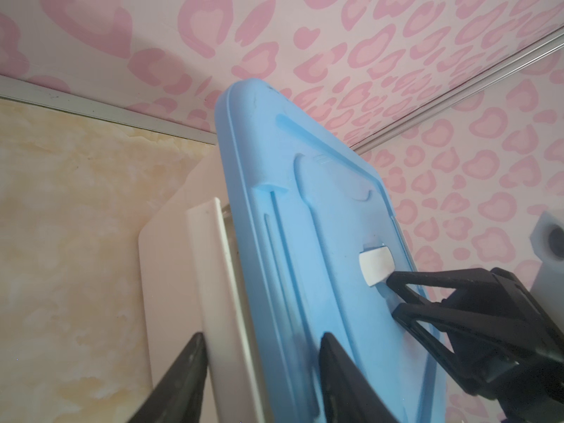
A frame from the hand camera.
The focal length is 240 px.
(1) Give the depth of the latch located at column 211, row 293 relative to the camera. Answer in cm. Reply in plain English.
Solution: In camera coordinates, the latch located at column 211, row 293 has a depth of 9.0 centimetres.
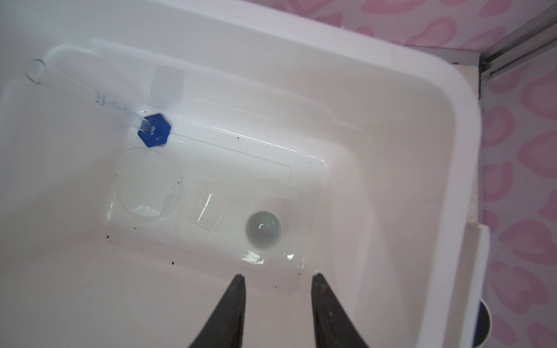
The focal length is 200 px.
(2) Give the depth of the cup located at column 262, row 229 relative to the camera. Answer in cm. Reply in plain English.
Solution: In camera coordinates, the cup located at column 262, row 229 has a depth of 26.1 centimetres.
